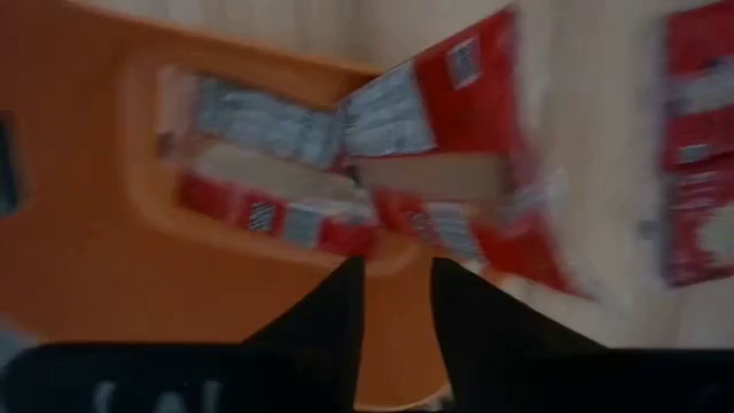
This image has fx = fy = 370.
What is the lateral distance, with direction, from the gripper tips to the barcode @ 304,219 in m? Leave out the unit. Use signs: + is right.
-0.059
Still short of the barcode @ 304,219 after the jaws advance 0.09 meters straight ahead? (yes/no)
yes
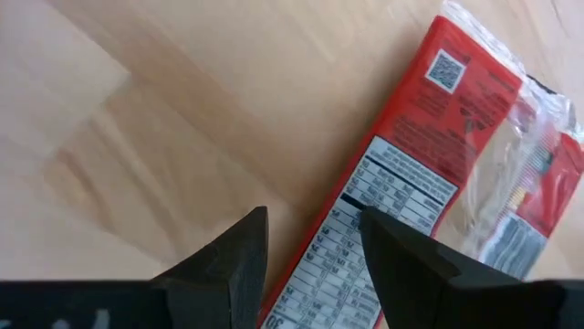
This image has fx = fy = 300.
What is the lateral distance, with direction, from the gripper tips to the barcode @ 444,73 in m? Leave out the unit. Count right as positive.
0.045
